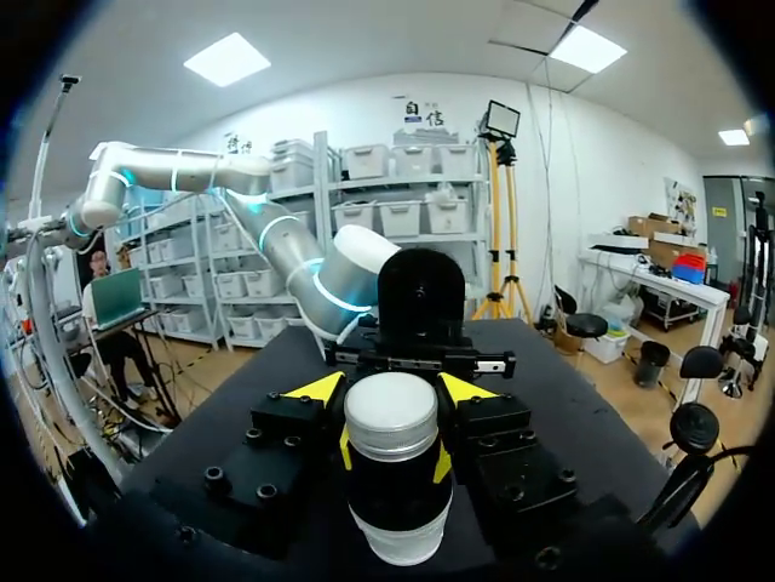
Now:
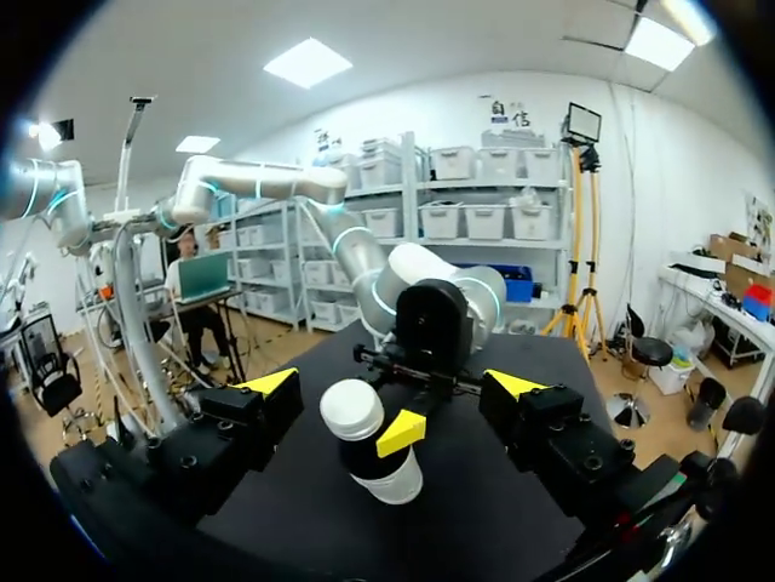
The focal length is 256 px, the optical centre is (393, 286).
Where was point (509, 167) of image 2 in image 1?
[424, 164]
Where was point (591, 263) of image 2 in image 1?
[511, 252]
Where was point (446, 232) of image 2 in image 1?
hidden
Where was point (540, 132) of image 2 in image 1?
[454, 131]
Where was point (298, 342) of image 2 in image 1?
[224, 362]
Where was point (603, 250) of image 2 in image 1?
[521, 238]
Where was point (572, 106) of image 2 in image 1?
[492, 103]
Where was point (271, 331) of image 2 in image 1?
[192, 354]
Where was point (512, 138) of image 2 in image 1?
[425, 137]
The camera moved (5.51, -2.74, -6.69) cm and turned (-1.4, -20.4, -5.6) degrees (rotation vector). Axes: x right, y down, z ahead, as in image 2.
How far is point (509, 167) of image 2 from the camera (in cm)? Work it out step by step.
Match in image 1: (424, 164)
Lens distortion: too large to triangulate
Estimated depth ~ 149.2 cm
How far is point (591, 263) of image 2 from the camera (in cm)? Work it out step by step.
Match in image 1: (511, 252)
Lens distortion: too large to triangulate
Estimated depth ~ 141.9 cm
